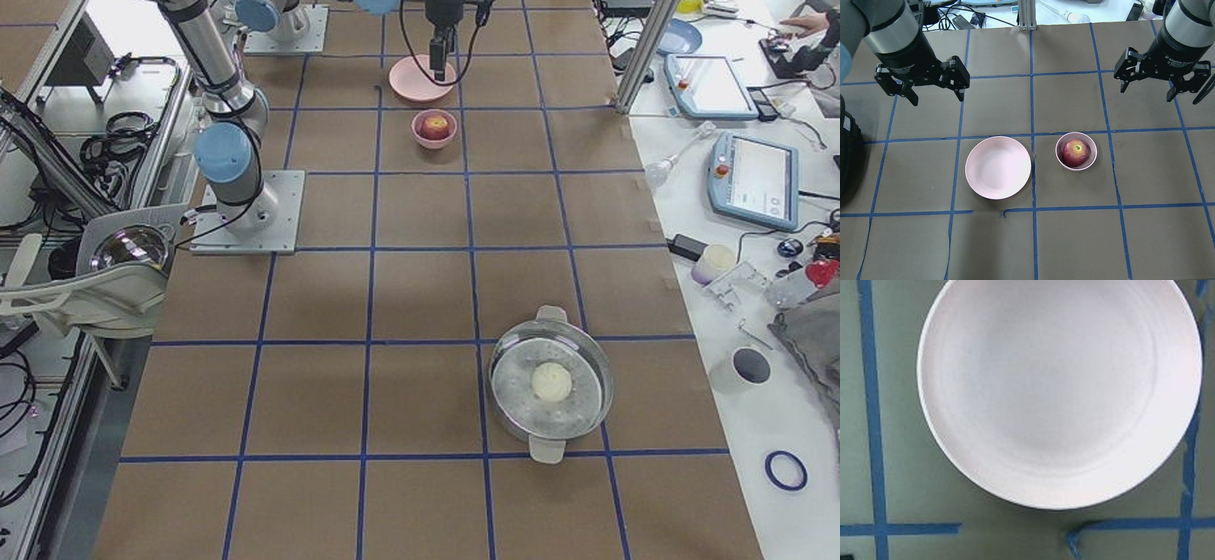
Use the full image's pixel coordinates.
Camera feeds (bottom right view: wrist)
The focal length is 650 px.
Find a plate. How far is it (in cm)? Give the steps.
Position in the image: (1059, 365)
Edge pixels: (916, 367), (1201, 367)
Size in pixels = 1201 - 916 = 285 px
True size ~ 19.7 cm
Depth = focal length * true size / size in pixels = 650 * 19.7 / 285 = 44.9 cm
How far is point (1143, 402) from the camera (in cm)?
47.5
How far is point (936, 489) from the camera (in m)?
0.497
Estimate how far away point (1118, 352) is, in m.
0.468
